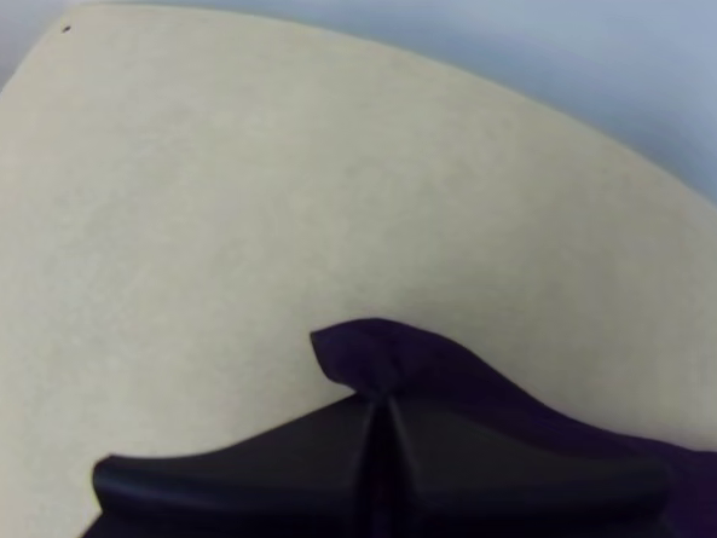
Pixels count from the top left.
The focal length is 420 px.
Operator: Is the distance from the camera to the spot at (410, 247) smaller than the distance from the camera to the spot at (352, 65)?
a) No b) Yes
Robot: b)
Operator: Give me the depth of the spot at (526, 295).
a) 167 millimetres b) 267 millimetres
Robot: a)
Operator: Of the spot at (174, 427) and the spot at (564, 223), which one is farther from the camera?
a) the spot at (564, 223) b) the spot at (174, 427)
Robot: a)
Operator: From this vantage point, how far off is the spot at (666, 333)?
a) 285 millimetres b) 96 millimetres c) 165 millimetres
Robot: c)
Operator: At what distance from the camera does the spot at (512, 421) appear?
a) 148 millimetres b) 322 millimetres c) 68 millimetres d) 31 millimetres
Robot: a)
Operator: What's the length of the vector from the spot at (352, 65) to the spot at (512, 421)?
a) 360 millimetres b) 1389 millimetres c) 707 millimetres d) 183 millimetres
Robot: d)
